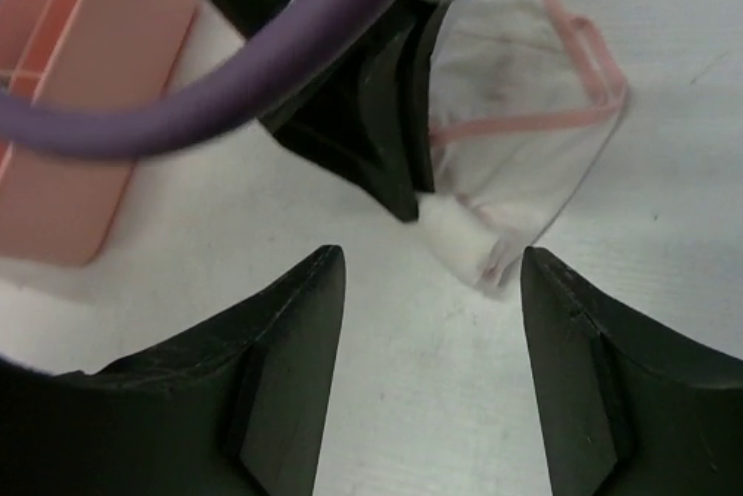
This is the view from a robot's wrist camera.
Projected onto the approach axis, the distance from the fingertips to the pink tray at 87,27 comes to 21.1cm.
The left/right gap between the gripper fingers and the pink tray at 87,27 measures 20.6cm left.
